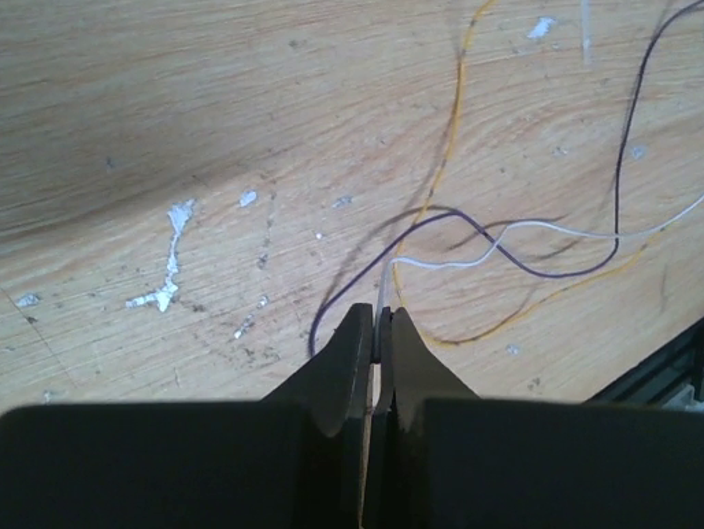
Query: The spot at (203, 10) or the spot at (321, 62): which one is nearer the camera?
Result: the spot at (203, 10)
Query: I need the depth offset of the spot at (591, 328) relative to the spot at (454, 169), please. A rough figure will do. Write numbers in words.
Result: ten centimetres
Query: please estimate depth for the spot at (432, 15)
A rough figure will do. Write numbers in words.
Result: twenty-one centimetres
